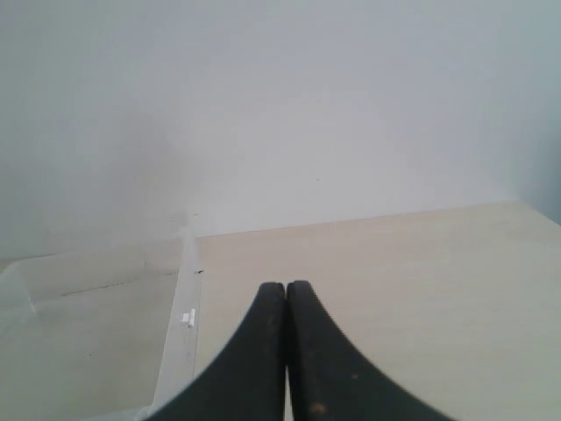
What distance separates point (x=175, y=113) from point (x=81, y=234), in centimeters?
25.5 cm

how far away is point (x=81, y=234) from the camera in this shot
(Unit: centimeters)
68.3 cm

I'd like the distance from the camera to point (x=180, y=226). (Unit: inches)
27.2 in

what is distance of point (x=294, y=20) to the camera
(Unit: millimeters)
556 mm

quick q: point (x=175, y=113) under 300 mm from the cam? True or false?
false

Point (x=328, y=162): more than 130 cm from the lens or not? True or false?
false

